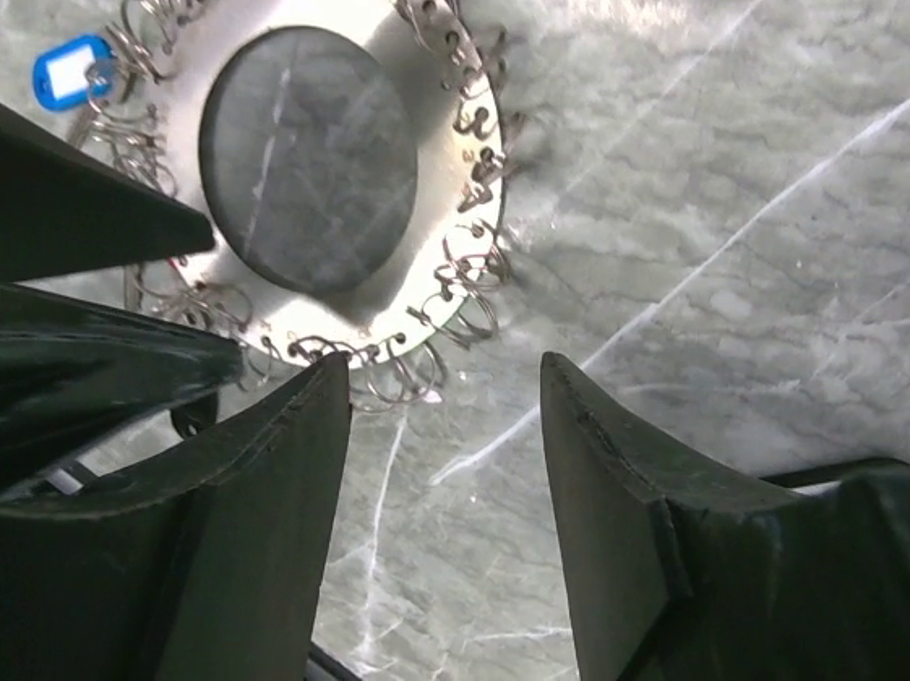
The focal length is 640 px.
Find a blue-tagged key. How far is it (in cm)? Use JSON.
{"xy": [60, 68], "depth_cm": 24.1}
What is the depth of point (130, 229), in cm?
18.8
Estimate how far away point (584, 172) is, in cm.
17.5
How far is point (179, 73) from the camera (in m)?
0.225
